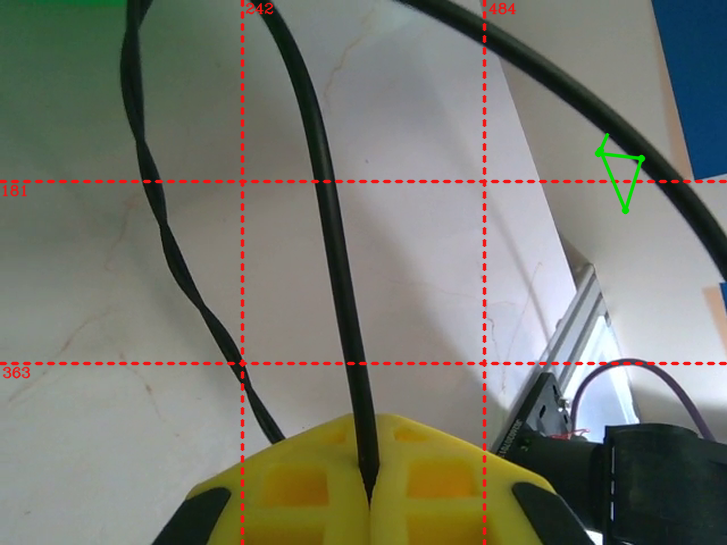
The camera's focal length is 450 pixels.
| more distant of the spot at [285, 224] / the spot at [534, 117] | The spot at [534, 117]. |
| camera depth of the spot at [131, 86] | 189 millimetres. |
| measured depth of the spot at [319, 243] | 252 millimetres. |
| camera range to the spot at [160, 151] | 194 millimetres. |
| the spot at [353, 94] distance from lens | 290 millimetres. |
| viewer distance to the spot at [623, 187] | 516 millimetres. |
